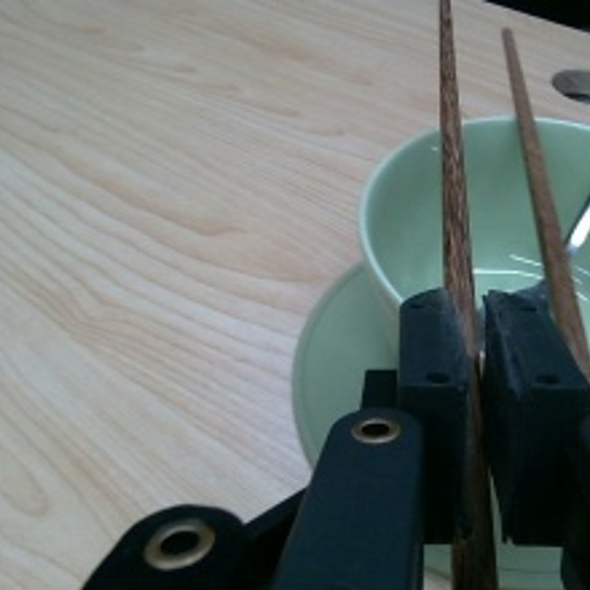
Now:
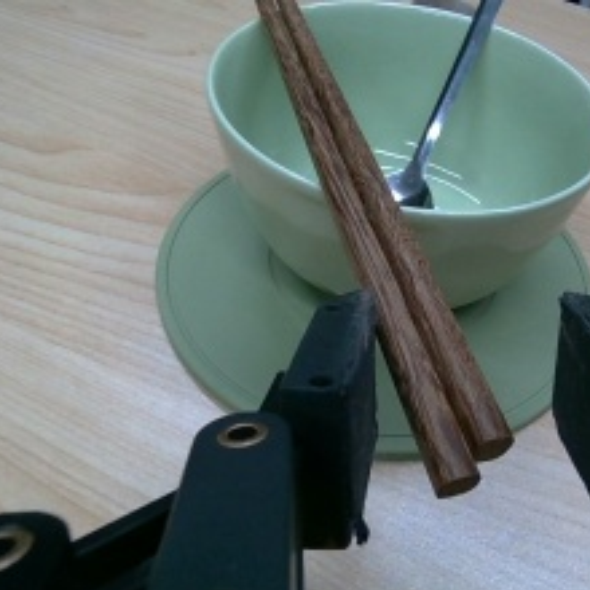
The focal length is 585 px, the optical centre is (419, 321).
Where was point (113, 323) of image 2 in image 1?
[253, 414]
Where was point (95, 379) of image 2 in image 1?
[233, 471]
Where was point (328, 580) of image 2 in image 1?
out of view
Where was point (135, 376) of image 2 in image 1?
[268, 472]
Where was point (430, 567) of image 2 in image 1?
out of view
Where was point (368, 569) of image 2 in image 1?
out of view
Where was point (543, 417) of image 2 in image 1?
out of view
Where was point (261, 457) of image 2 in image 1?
on the gripper
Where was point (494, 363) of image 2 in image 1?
out of view
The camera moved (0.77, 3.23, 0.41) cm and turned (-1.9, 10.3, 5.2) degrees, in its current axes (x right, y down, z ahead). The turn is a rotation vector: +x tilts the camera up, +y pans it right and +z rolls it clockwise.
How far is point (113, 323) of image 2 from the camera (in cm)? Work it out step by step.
Same point in image 1: (253, 414)
Lens distortion: small
With the camera's turn undone = (253, 414) rotated by (1.9, -10.3, -5.2) degrees = (142, 421)
Disparity in y = 421 - 323 = 98 px
Pixels from centre = 421 - 321 = 100 px
Depth = (focal length * move down - pixels from centre * move ahead) / disparity = (585 * 3.23 - 100 * 0.41) / 98 = (1889.55 - 41) / 98 = 1848.55 / 98 = 18.9 cm
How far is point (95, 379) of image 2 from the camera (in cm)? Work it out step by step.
Same point in image 1: (233, 471)
Lens distortion: small
With the camera's turn undone = (233, 471) rotated by (1.9, -10.3, -5.2) degrees = (126, 483)
Disparity in y = 483 - 379 = 104 px
Pixels from centre = 483 - 321 = 162 px
Depth = (focal length * move down - pixels from centre * move ahead) / disparity = (585 * 3.23 - 162 * 0.41) / 104 = (1889.55 - 66.42) / 104 = 1823.13 / 104 = 17.5 cm
